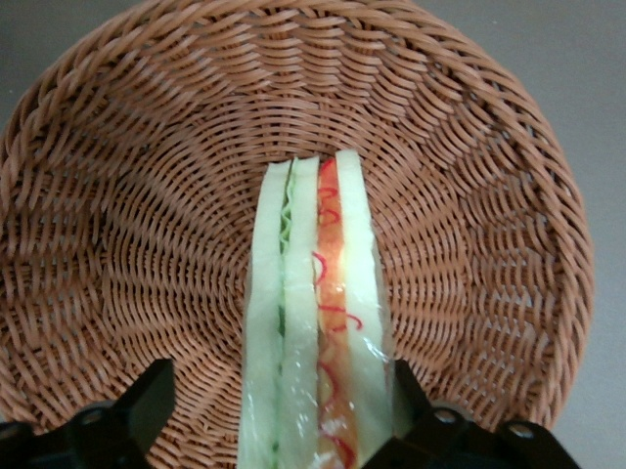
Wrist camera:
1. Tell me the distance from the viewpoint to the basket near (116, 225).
The basket near (116, 225) sits about 8.4 inches away.
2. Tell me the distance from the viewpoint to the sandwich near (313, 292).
The sandwich near (313, 292) sits about 5.4 inches away.
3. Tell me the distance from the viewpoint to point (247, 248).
Point (247, 248) sits about 8.6 inches away.
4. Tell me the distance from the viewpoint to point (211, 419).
Point (211, 419) sits about 9.2 inches away.
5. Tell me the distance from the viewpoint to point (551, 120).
Point (551, 120) sits about 8.6 inches away.
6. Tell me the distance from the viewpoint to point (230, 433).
Point (230, 433) sits about 9.1 inches away.
